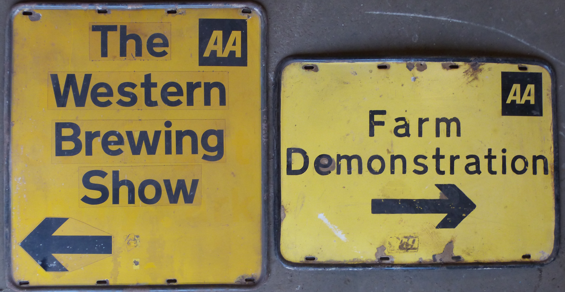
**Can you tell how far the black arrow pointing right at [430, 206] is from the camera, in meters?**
roughly 0.894 meters

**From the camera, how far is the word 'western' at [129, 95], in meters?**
roughly 0.895 meters

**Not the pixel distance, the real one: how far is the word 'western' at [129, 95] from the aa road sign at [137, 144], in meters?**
roughly 0.134 meters

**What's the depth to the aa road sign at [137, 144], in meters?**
roughly 0.894 meters

